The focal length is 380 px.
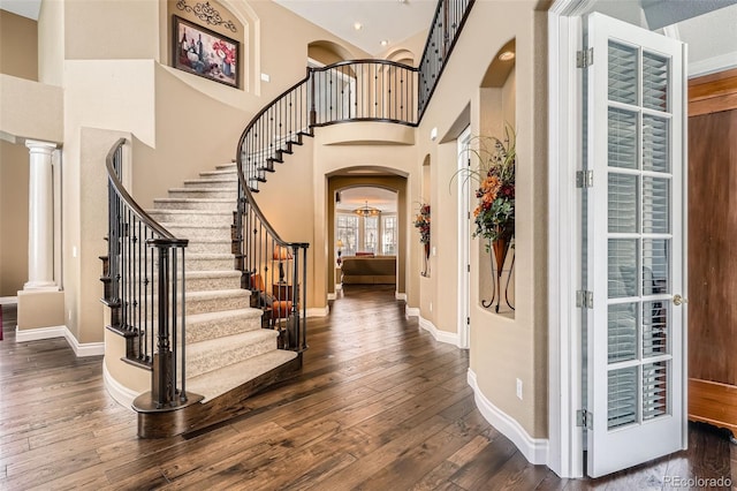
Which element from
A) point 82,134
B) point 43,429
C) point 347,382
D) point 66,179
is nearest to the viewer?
point 43,429

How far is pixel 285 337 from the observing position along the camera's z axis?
12.8 feet

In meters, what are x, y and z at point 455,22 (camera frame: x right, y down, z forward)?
(0.91, -2.33, 3.94)

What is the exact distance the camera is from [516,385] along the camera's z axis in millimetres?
2338

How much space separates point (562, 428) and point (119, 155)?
5.30 m

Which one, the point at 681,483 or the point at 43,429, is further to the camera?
the point at 43,429

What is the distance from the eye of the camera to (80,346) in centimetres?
427

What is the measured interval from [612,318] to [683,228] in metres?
0.75

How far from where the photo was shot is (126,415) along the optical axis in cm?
277

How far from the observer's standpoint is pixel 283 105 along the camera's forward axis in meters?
7.76

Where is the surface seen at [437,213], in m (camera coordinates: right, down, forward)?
(0.89, -0.41, 4.90)

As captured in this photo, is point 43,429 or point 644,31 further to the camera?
point 43,429

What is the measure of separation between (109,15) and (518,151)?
6200 millimetres

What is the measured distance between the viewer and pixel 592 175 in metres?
2.01

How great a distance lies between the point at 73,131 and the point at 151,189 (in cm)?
110

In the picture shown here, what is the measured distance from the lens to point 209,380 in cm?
295

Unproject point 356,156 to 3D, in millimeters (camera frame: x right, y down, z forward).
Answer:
(-208, -1533, 6484)

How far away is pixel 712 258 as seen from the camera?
8.46ft

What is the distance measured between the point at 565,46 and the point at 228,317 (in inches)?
130

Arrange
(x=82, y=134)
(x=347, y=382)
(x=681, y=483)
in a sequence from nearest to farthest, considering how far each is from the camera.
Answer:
(x=681, y=483), (x=347, y=382), (x=82, y=134)

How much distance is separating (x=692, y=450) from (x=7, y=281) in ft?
33.7

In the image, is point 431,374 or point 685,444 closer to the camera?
point 685,444

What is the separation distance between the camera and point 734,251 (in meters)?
2.49
